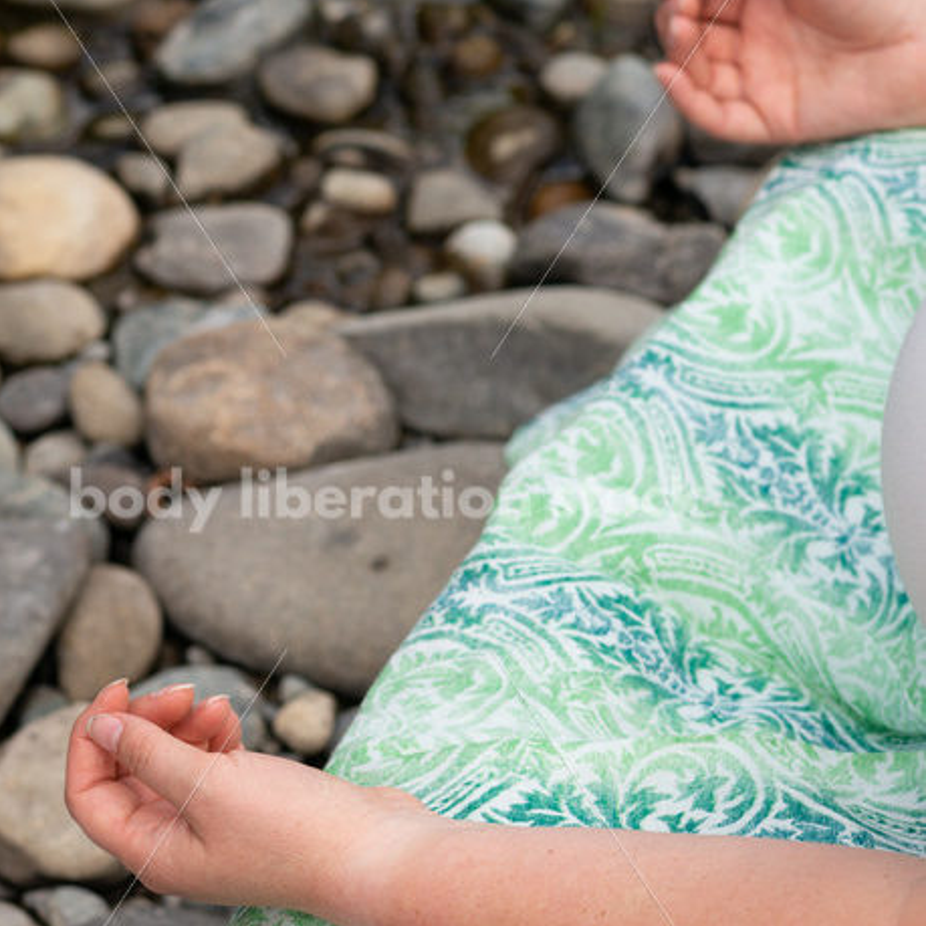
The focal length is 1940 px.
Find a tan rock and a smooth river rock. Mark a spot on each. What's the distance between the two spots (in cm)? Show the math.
Tan rock: at (263, 402), depth ~ 105.5 cm
Smooth river rock: at (321, 557), depth ~ 97.8 cm
Difference across the image ~ 8.9 cm
Depth difference = 105.5 - 97.8 = 7.7 cm
Distance = sqrt(difference across the image**2 + depth difference**2) = sqrt(8.9**2 + 7.7**2) = 11.8 cm
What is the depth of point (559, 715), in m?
0.654
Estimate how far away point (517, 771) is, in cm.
63.6
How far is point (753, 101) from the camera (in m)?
0.830
